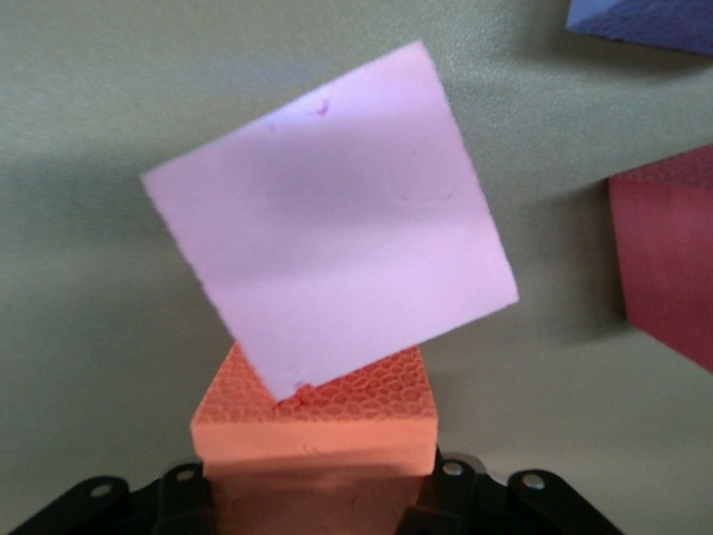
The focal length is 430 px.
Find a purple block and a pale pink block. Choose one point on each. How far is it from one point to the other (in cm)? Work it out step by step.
Purple block: at (680, 25), depth ≈ 11.7 cm
Pale pink block: at (332, 227), depth ≈ 9.0 cm
Offset across the image ≈ 11.0 cm
Depth offset = 11.7 − 9.0 = 2.7 cm
Distance = √(offset across the image² + depth offset²) = √(11.0² + 2.7²) = 11.3 cm
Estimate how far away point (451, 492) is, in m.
0.104
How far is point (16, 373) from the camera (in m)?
0.161
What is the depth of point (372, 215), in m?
0.089
